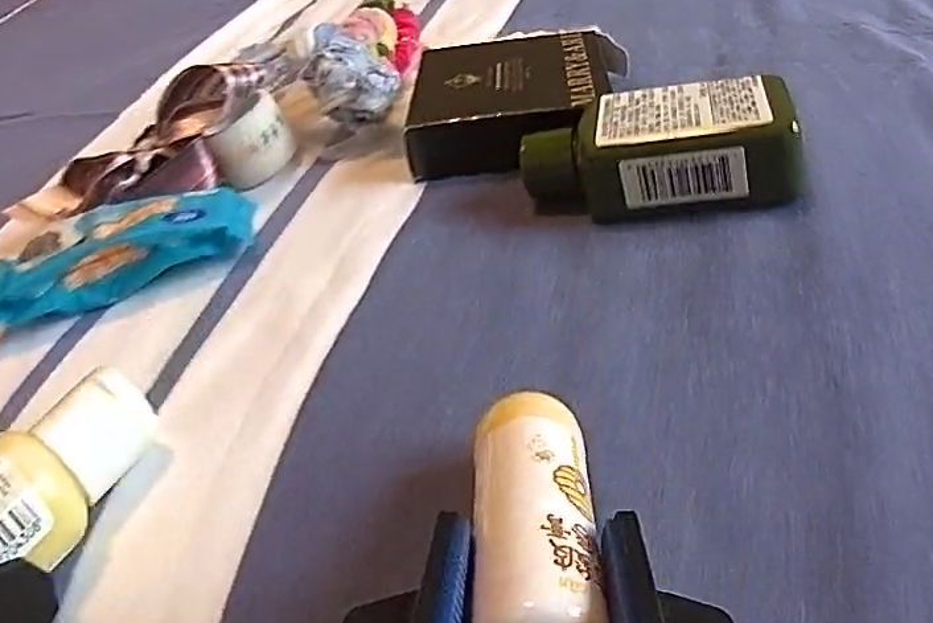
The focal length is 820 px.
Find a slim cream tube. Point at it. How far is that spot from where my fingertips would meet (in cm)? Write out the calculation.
Where the fingertips would meet: at (533, 572), depth ≈ 12.9 cm
Slim cream tube: at (537, 532), depth ≈ 11.4 cm
Ahead = object depth − fingertip depth = 11.4 − 12.9 = -1.5 cm
Right of the fingertips ≈ 0.0 cm
Down from the fingertips ≈ -1.0 cm
Distance = √(ahead² + right² + down²) = √((-1.5)² + 0.0² + (-1.0)²) = 1.8 cm
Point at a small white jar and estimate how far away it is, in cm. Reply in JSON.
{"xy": [255, 139], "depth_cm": 28.2}
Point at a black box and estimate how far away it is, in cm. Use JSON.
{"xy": [497, 106], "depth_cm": 26.6}
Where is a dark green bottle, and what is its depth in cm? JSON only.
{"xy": [682, 146], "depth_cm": 21.7}
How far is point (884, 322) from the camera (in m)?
0.187
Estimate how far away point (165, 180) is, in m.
0.266
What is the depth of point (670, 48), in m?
0.336
